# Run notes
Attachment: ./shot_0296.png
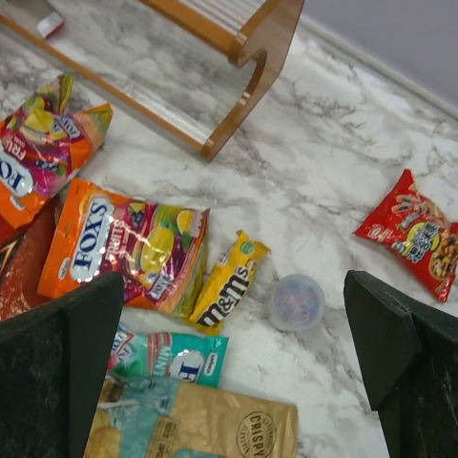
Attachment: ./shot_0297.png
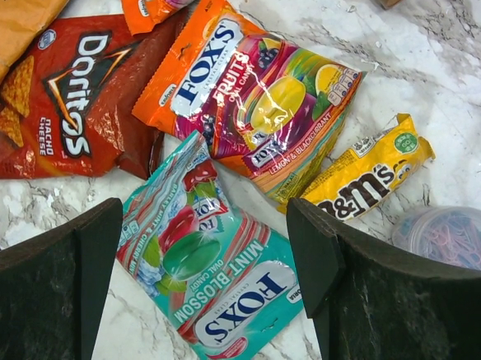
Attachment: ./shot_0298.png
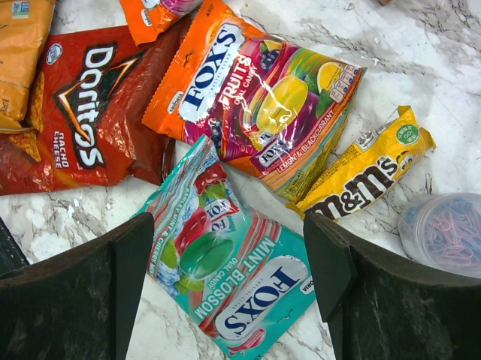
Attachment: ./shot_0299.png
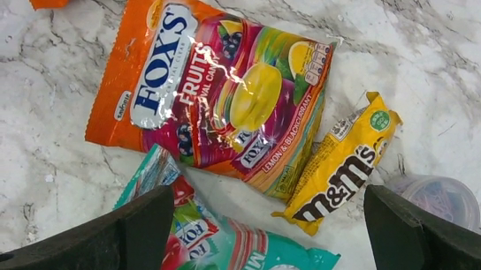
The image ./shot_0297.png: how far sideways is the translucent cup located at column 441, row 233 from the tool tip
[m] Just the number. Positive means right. +0.159
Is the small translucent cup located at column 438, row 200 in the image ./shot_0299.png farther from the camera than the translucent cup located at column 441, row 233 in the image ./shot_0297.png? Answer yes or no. Yes.
